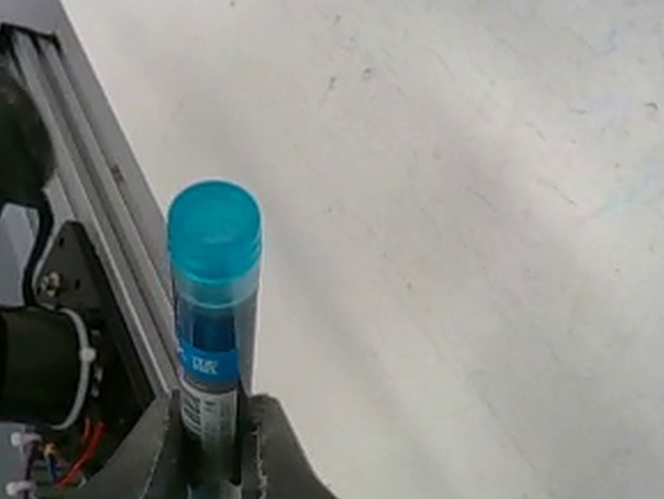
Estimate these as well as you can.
What's the camera's distance to the point at (x=104, y=435) (millimeters)? Leave out the unit.
462
Taking depth into account, what's the distance between the table at (x=557, y=100) and the point at (x=485, y=474) (millimeters)? Leave out the unit.
117
Distance between the point at (x=104, y=435) and the pen at (x=210, y=362) please
I need it in millimeters. Leave out the unit.
378
depth of the pen at (x=210, y=362)
I need it in millimeters. Leave out the unit.
108
